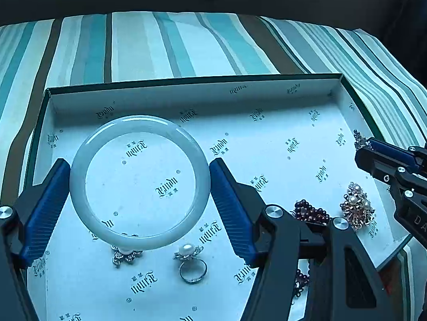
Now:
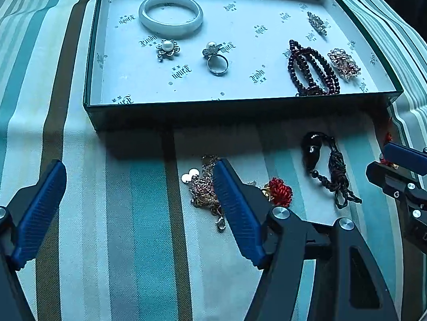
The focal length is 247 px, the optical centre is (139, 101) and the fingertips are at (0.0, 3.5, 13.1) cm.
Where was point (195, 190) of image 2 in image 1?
out of view
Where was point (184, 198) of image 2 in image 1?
out of view
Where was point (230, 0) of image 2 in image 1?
[220, 130]
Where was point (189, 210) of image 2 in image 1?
out of view
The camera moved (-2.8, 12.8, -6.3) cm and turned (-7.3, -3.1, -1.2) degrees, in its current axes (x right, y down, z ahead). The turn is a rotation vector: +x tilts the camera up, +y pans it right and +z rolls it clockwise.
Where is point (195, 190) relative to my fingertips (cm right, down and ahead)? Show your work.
Same point in image 1: out of view, so can't triangulate
Depth by eye: about 14.8 cm
Right of the camera: about 3.5 cm
Down from the camera: about 5.6 cm
From the fingertips = (right, down, depth) - fingertips = (3.5, 5.6, 14.8) - (0.0, 3.5, 13.1) = (3.5, 2.1, 1.7) cm
Between the fingers? no
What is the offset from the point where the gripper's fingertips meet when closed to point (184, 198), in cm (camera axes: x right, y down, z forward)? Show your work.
Same point in image 1: out of view, so can't triangulate
Depth by eye: about 15.2 cm
Right of the camera: about 3.0 cm
Down from the camera: about 6.3 cm
From the fingertips = (right, down, depth) - fingertips = (3.0, 6.3, 15.2) - (0.0, 3.5, 13.1) = (3.0, 2.8, 2.1) cm
Between the fingers? no
